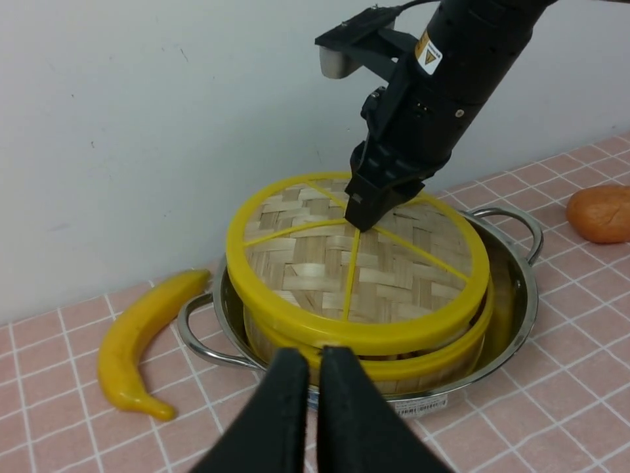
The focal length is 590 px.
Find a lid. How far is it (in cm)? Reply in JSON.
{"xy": [389, 301], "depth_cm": 44.1}
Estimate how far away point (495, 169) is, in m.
0.760
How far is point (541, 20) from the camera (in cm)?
64.9
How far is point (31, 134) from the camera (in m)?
0.509
